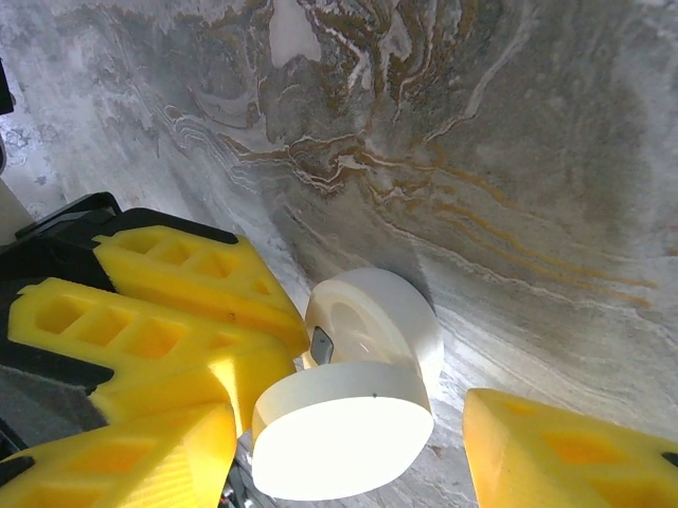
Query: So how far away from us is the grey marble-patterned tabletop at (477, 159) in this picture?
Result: 8.1 centimeters
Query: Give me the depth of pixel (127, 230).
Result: 12.2 centimeters
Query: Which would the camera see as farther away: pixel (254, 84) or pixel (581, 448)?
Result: pixel (254, 84)
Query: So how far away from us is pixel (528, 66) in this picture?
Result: 6.8 centimeters
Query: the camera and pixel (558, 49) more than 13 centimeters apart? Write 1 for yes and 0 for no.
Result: 0
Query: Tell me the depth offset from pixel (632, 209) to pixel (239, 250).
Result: 5.8 centimeters
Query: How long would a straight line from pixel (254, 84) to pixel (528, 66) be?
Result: 8.6 centimeters
